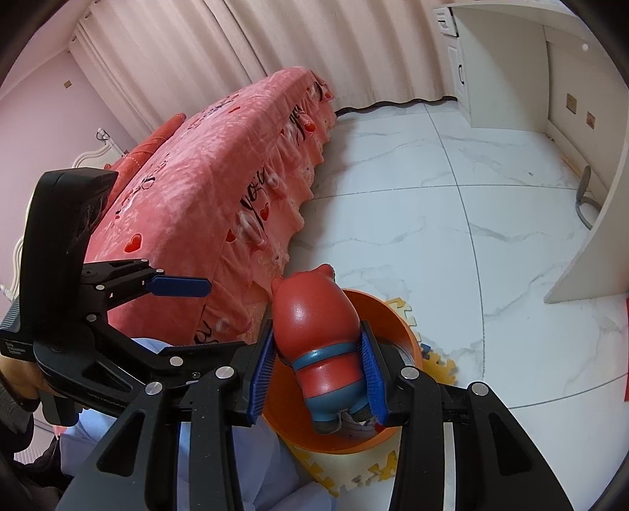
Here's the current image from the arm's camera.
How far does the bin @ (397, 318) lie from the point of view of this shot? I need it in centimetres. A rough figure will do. ~27 centimetres
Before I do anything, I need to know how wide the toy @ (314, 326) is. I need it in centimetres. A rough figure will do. ~4 centimetres
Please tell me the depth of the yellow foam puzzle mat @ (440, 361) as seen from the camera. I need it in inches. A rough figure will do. ~20 inches
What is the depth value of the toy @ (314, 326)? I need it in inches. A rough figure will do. ~4 inches
